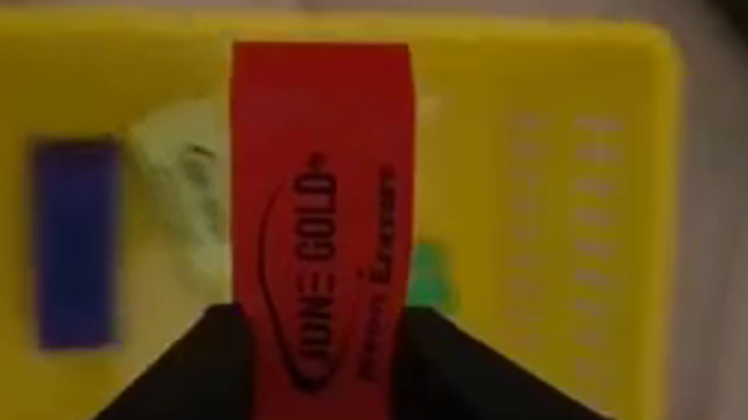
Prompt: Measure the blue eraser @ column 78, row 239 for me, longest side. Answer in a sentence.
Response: The estimate for the length of the blue eraser @ column 78, row 239 is 4.9 cm.

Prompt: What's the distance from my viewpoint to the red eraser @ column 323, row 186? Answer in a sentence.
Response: The red eraser @ column 323, row 186 sits 10.0 cm from the camera.

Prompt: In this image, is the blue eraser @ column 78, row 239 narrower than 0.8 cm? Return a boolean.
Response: False

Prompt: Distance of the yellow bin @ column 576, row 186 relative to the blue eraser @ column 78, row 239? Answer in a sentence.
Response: The actual distance between the blue eraser @ column 78, row 239 and the yellow bin is close to 11.8 cm.

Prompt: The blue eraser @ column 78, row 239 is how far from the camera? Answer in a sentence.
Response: The blue eraser @ column 78, row 239 is at a depth of 22.6 cm.

